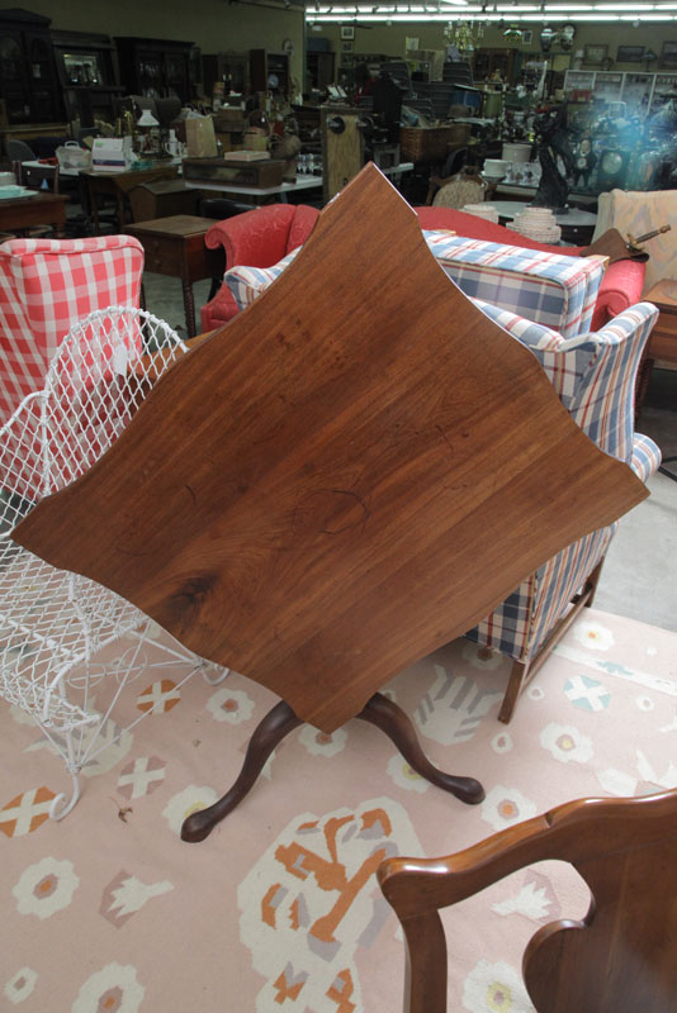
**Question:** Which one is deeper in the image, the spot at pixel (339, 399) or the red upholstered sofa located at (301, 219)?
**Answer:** The red upholstered sofa located at (301, 219).

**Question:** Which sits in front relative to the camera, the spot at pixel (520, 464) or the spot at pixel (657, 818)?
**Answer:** The spot at pixel (657, 818).

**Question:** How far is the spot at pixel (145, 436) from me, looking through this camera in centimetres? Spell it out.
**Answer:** One hundred twenty-five centimetres.

